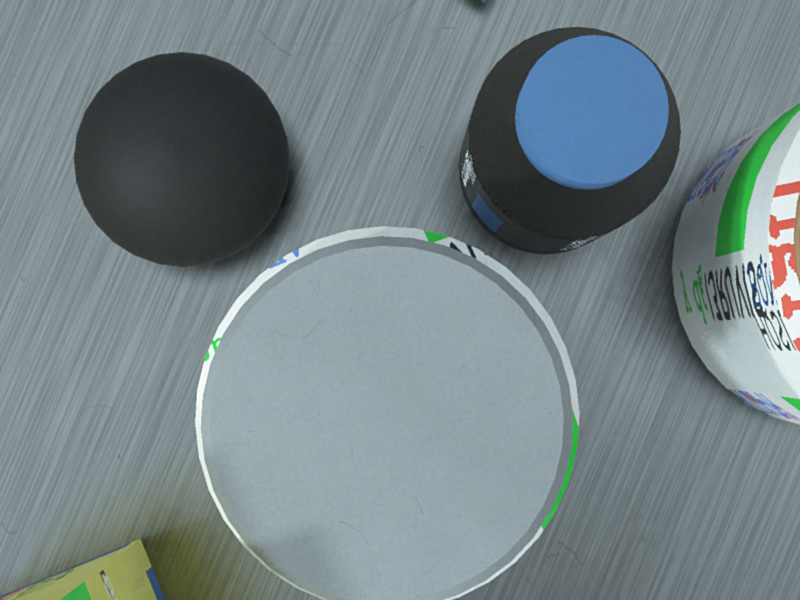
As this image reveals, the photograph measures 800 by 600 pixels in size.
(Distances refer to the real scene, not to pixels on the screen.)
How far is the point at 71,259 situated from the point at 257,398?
14.6cm

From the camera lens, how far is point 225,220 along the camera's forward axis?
41.6 cm

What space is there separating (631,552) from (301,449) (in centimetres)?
15.6

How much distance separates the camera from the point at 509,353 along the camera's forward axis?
0.330m

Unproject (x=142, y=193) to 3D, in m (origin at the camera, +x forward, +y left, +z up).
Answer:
(0.409, 0.061, 0.025)

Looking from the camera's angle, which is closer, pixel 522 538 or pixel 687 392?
pixel 522 538

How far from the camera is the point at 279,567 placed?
33.0cm

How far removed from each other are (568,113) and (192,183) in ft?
0.343

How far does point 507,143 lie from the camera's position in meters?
0.366

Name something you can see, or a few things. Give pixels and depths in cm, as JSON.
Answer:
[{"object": "jar", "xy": [387, 417], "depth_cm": 33.0}]

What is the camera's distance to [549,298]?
1.508ft

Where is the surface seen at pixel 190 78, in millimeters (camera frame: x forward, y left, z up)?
(414, 50, 53)

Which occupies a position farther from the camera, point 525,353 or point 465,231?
point 465,231

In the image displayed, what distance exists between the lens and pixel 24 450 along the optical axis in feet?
1.504

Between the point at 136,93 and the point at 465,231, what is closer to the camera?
the point at 136,93

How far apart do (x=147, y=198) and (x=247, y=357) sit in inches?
3.63

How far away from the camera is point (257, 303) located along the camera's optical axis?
0.330m

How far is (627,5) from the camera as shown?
0.462 metres
